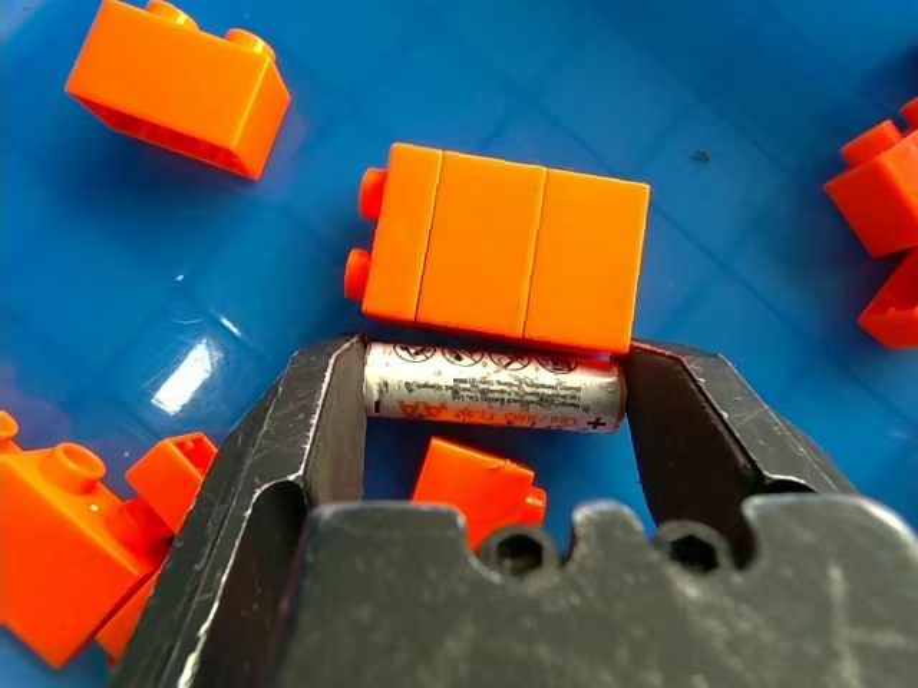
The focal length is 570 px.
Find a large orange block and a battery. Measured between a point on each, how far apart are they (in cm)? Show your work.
Large orange block: pixel (875, 194), depth ≈ 11.5 cm
Battery: pixel (425, 383), depth ≈ 9.7 cm
Offset across the image ≈ 9.9 cm
Depth offset = 11.5 - 9.7 = 1.8 cm
Total distance = √(offset across the image² + depth offset²) = √(9.9² + 1.8²) = 10.1 cm
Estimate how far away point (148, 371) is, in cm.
11.4
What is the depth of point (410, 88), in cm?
12.4
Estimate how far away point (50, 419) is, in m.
0.112
